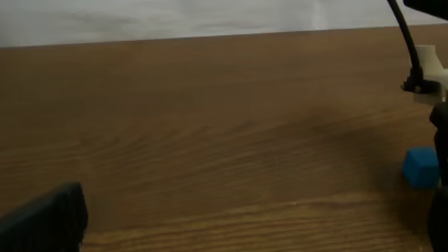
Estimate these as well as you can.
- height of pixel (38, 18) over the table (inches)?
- 1.9 inches
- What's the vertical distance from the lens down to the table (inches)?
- 10.2 inches
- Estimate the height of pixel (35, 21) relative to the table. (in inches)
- 1.7 inches
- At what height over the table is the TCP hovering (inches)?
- 7.1 inches
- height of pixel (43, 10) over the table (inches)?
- 2.4 inches
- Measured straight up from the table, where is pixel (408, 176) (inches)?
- 0.0 inches
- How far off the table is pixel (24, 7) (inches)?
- 2.7 inches
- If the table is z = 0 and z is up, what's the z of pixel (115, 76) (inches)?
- 0.0 inches
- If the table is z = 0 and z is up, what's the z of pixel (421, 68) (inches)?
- 4.7 inches
